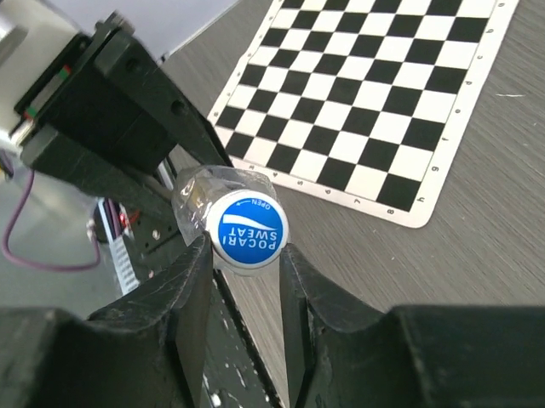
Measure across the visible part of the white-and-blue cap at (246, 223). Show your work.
True size ≈ 3.0 cm
Endpoints: (231, 193), (266, 264)
Size in pixels = √((266 - 231)² + (264 - 193)²) = 79 px
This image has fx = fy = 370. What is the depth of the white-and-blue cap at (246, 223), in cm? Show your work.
Distance = focal length × true size / size in pixels = 370 × 3.0 / 79 = 14.1 cm
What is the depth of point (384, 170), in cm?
41.0
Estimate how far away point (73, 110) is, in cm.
17.4
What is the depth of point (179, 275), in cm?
10.1
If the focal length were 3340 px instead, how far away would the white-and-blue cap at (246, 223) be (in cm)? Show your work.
Distance = focal length × true size / size in pixels = 3340 × 3.0 / 79 = 126.8 cm
